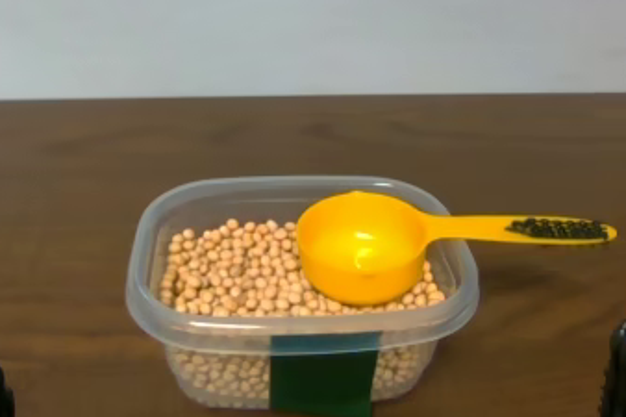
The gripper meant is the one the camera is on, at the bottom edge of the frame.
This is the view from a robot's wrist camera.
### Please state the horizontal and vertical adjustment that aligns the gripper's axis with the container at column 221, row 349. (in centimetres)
2.9cm left, then 8.8cm down

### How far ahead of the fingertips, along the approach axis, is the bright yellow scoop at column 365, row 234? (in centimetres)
roughly 19.9cm

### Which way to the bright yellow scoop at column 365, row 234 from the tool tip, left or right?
right

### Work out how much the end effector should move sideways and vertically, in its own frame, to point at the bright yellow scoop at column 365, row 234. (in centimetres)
3.6cm right, then 7.9cm down

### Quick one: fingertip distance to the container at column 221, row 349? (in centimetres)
roughly 15.1cm

